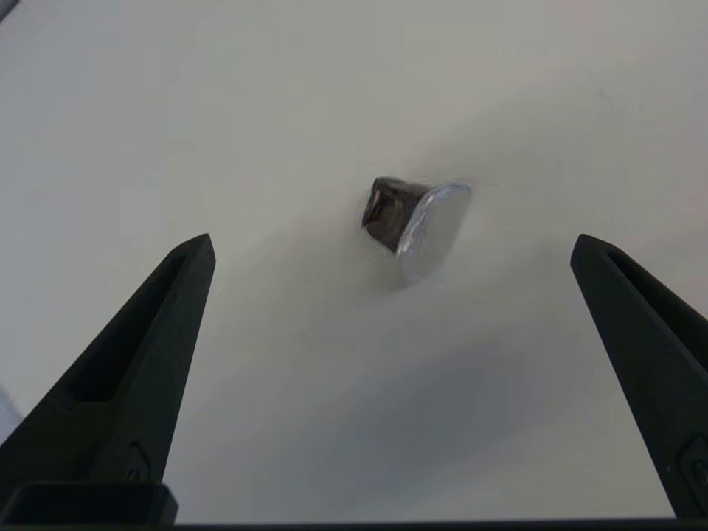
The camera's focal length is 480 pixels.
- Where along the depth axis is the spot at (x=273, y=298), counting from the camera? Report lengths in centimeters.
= 19.4
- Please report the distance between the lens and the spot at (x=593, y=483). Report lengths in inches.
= 6.9
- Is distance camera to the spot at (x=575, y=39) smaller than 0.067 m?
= no
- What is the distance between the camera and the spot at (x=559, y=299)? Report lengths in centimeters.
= 16.7
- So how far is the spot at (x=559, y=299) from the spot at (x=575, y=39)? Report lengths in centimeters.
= 8.6
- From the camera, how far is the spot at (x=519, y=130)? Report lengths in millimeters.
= 160
